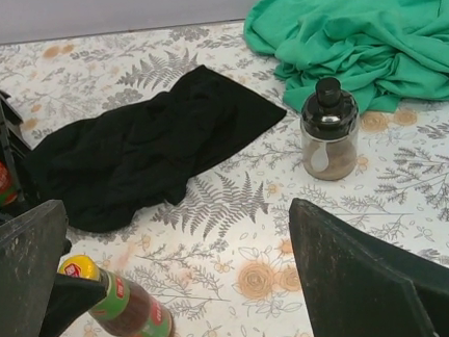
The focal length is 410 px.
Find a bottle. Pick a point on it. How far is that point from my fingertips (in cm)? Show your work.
Where the fingertips would meet: at (176, 210), depth ≈ 14.9 cm
Bottle: at (328, 124), depth ≈ 43.2 cm
Forward = object depth - fingertip depth = 43.2 - 14.9 = 28.3 cm
Right of the fingertips ≈ 15.9 cm
Down from the fingertips ≈ -5.4 cm
Distance = sqrt(forward^2 + right^2 + down^2) = sqrt(28.3^2 + 15.9^2 + (-5.4)^2) = 32.9 cm
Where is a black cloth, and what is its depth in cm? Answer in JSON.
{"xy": [130, 158], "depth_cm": 53.4}
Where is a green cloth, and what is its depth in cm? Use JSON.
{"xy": [425, 35], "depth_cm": 55.7}
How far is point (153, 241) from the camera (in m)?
0.533
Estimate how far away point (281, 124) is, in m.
0.583
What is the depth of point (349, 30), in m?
0.551
